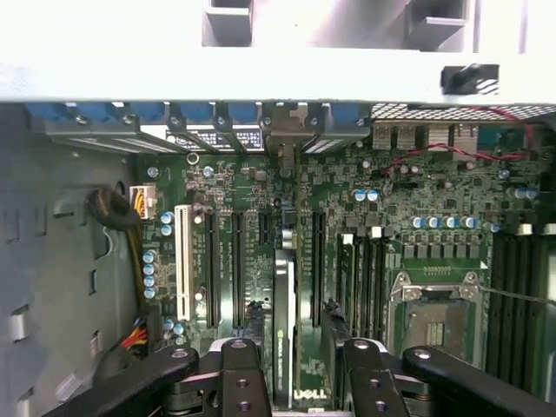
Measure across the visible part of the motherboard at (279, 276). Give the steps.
Physical size ≈ 27.3 cm
Edges: (145, 292), (492, 253)
Size in pixels = sqrt((492 - 145)^2 + (292 - 253)^2) = 349 px
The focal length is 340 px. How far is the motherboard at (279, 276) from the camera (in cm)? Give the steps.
Depth = focal length * physical size / size in pixels = 340 * 27.3 / 349 = 26.6 cm
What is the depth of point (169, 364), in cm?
9.4
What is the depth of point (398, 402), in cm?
7.7
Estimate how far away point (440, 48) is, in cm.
27.0
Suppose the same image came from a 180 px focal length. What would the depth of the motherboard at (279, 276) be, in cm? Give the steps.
Depth = focal length * physical size / size in pixels = 180 * 27.3 / 349 = 14.1 cm
